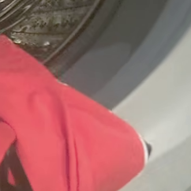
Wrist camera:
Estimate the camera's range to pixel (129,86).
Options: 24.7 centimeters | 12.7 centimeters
24.7 centimeters
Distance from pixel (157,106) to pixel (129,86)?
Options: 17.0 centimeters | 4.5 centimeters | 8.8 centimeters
4.5 centimeters
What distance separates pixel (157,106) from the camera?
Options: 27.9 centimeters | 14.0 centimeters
27.9 centimeters
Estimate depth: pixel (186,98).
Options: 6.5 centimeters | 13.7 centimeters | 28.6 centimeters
28.6 centimeters
